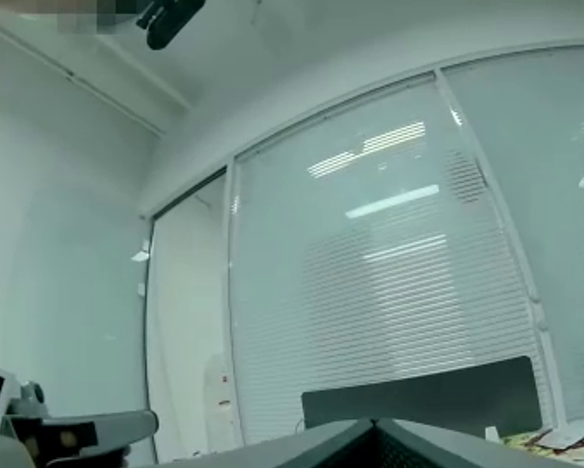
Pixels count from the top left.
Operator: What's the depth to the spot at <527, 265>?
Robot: 1.9 ft.
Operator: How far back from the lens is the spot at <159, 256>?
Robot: 6.2 ft.
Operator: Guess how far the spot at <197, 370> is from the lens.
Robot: 4.4 ft.
